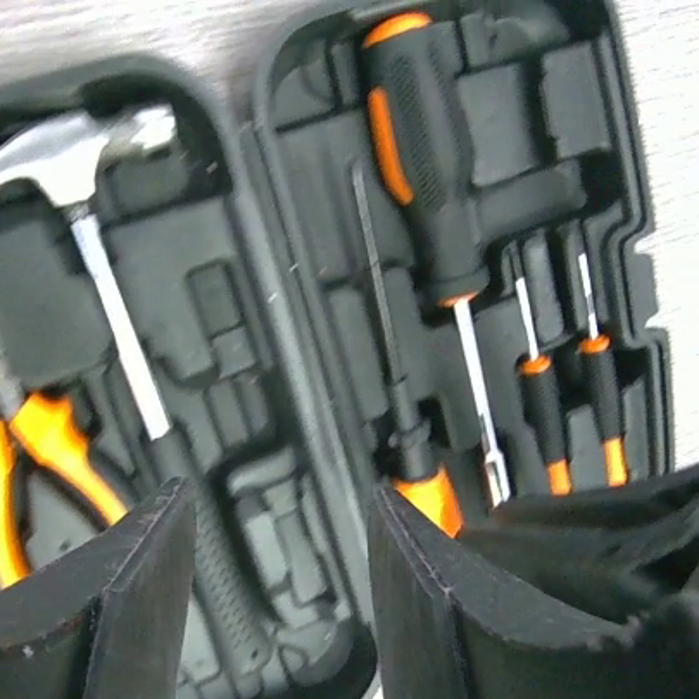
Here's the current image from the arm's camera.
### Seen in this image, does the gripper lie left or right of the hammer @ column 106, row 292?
right

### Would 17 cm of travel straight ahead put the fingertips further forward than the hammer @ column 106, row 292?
yes

